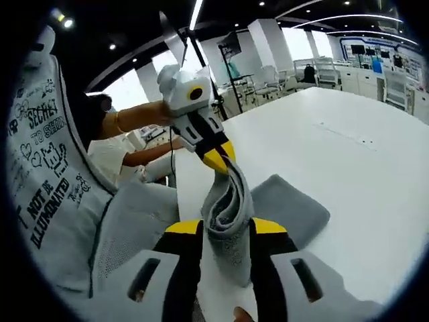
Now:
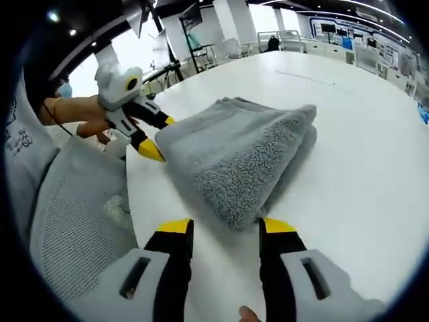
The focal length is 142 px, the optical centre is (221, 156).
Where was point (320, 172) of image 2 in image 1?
[326, 240]
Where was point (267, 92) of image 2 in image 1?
[304, 156]
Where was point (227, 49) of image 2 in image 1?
[265, 77]
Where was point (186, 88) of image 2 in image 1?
[231, 130]
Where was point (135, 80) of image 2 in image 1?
moved
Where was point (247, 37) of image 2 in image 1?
[283, 64]
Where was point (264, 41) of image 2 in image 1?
[300, 69]
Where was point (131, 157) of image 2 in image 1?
[182, 199]
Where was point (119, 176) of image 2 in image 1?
[172, 215]
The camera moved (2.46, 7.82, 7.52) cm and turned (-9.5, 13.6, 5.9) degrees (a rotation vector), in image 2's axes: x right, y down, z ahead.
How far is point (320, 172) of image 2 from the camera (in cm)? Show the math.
In image 1: (326, 240)
Lens distortion: too large to triangulate
Depth ≈ 14.7 cm
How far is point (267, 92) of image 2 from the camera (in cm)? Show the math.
In image 1: (304, 156)
Lens distortion: too large to triangulate
Depth ≈ 32.1 cm
